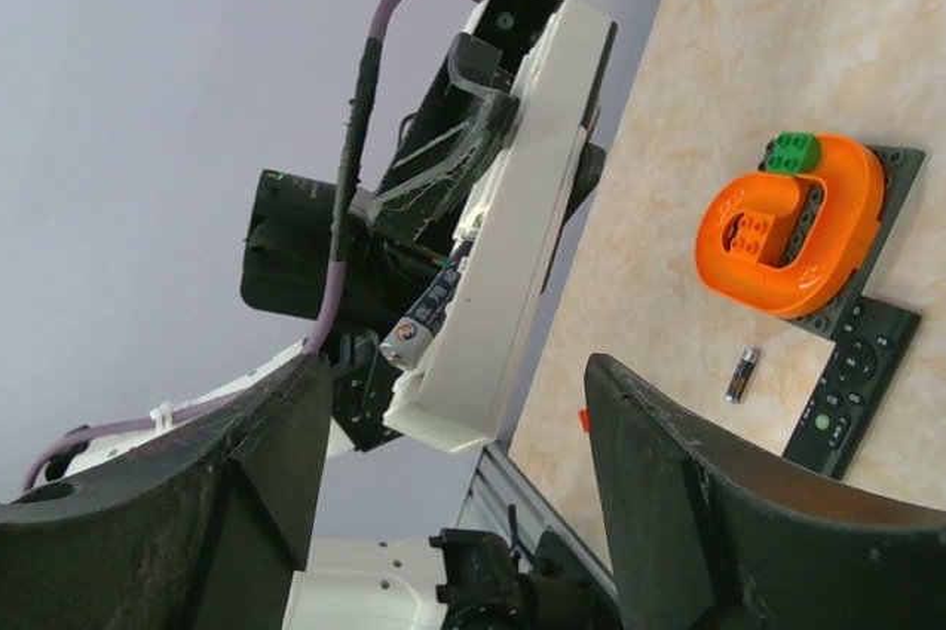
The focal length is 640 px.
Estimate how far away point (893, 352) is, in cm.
36.0
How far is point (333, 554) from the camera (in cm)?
46.8
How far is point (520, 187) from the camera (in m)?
0.177
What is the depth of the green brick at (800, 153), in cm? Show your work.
Actual span ≈ 3.4 cm
Endpoints: (770, 153), (819, 153)
Span in pixels = 819 - 770 = 49 px
Depth = focal length · actual span / span in pixels = 640 · 3.4 / 49 = 44.4 cm
